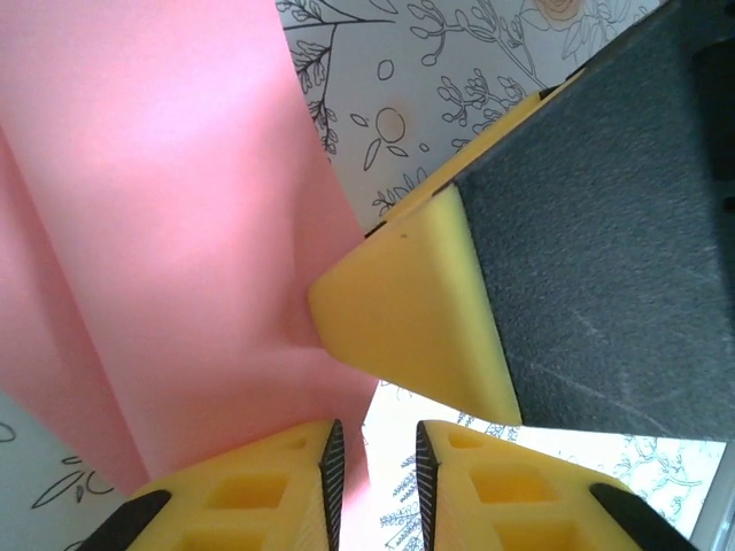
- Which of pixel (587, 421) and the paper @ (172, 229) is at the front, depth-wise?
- pixel (587, 421)
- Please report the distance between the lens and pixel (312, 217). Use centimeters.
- 9.9 centimeters
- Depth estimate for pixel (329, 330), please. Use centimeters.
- 8.5 centimeters
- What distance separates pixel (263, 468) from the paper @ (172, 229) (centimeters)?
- 4.6 centimeters
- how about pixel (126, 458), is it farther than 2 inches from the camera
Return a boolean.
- true
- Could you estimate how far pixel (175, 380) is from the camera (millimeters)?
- 84 millimeters
